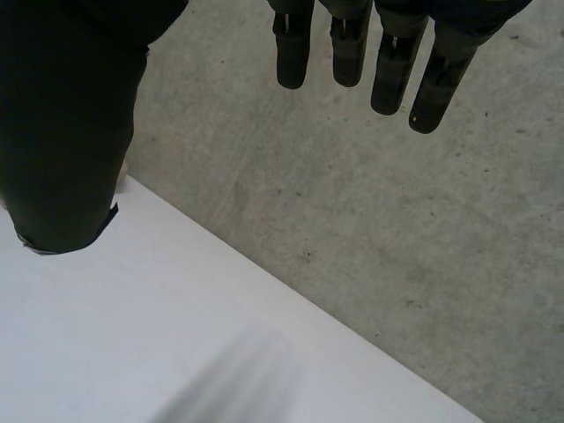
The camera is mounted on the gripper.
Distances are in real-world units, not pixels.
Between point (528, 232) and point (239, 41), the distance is 62 cm.
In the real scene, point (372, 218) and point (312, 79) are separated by 28 cm, point to point.
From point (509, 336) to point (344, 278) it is 29 cm.
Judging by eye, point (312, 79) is 65 cm from the camera.
